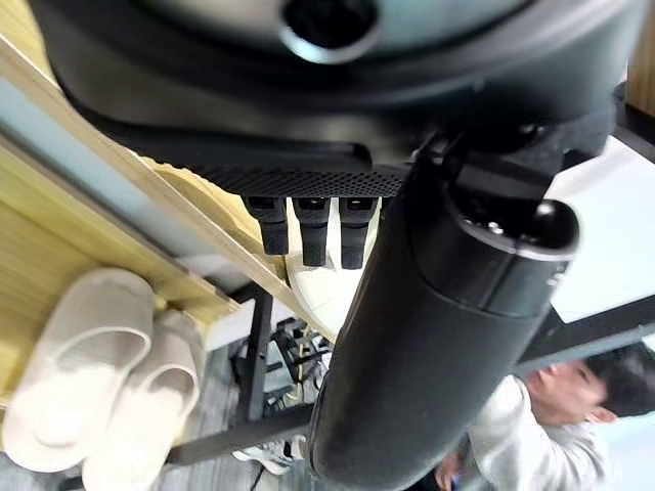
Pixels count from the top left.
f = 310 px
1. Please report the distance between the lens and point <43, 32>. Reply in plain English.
From the lens, point <43, 32> is about 4.1 cm away.
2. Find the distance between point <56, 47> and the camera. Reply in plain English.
Point <56, 47> sits 4.3 cm from the camera.
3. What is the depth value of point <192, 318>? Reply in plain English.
From the lens, point <192, 318> is about 49.6 cm away.
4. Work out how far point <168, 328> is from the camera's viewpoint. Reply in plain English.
From where the picture was taken, point <168, 328> is about 40.9 cm away.
